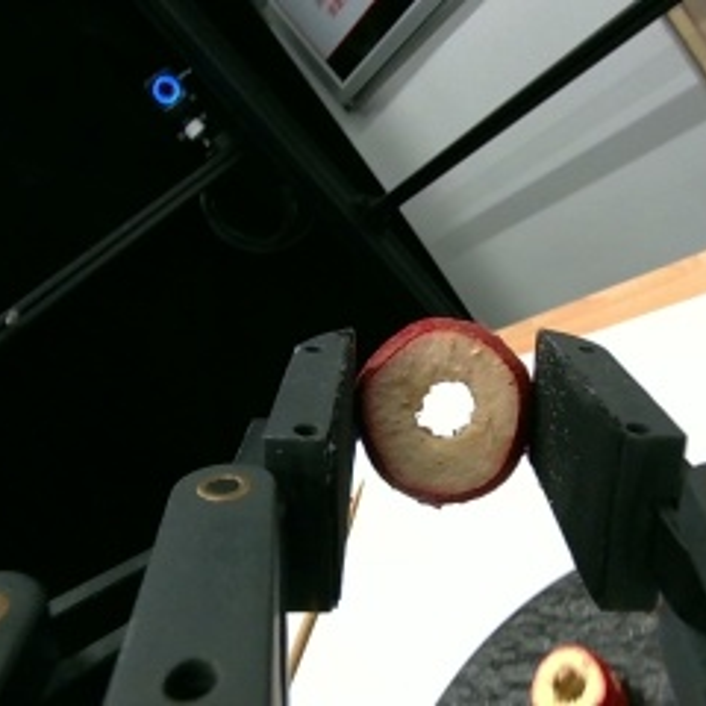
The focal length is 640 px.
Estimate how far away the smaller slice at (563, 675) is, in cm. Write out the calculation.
True size ≈ 2.7 cm
Edge pixels: (533, 675), (613, 675)
Size in pixels = 613 - 533 = 80 px
Distance from the camera = focal length * true size / size in pixels = 640 * 2.7 / 80 = 21.6 cm
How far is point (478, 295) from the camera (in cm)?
186.2
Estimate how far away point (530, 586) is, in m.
0.30
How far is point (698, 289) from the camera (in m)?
0.41
